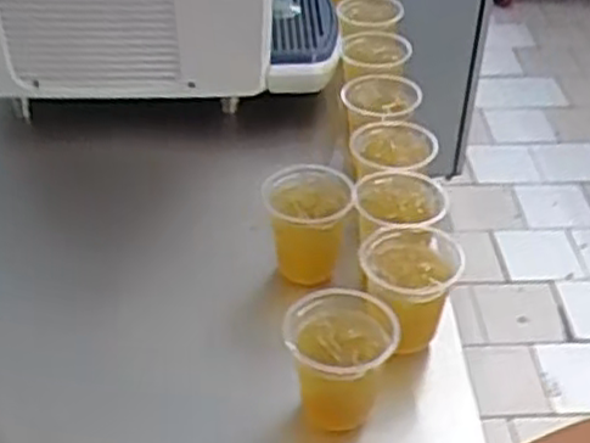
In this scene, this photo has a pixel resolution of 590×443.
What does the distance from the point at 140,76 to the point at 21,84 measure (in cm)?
16.0

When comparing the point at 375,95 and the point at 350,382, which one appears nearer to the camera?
the point at 350,382

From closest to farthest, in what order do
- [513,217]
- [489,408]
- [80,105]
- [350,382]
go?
[350,382]
[80,105]
[489,408]
[513,217]

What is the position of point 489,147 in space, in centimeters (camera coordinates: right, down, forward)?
(55.3, -20.9, 242.9)

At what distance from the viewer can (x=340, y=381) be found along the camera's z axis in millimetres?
659

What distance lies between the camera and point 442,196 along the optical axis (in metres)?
0.821

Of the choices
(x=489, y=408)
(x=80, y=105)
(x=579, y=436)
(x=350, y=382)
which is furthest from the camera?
(x=489, y=408)

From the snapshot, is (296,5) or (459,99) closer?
(296,5)

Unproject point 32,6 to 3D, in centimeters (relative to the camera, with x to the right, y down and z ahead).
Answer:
(-31.8, -26.0, 104.1)

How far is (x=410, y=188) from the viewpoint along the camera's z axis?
33.19 inches

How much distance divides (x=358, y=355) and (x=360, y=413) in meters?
0.055

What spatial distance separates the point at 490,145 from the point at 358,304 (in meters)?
1.819

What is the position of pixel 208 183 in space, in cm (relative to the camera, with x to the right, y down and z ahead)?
(-11.9, -5.3, 118.9)

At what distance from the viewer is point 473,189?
2231mm

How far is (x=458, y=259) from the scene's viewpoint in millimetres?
750

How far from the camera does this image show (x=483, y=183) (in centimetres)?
227.1

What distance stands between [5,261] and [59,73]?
12.60 inches

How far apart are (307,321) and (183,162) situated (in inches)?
20.10

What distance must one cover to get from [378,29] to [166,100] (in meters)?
0.287

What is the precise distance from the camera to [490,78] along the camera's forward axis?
2576 millimetres

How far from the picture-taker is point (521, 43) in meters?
2.647

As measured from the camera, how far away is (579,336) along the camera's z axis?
1948 mm
